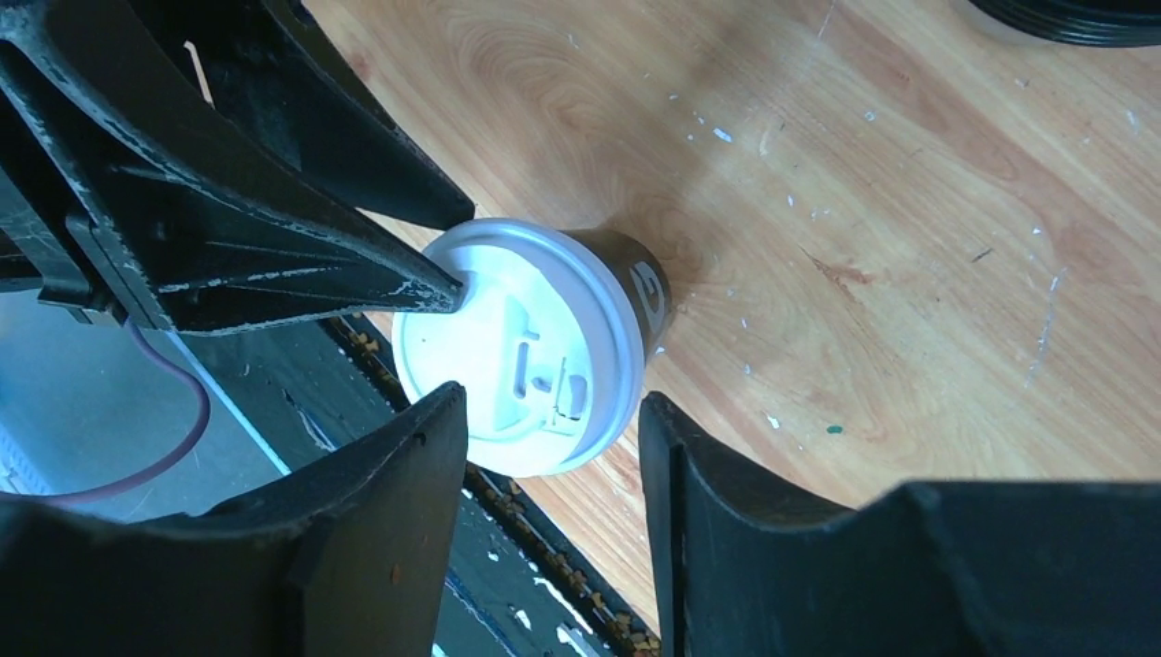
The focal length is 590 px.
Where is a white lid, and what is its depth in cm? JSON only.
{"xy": [538, 345], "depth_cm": 18.3}
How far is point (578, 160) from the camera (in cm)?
27.1
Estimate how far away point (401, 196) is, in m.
0.193
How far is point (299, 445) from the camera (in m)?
0.410
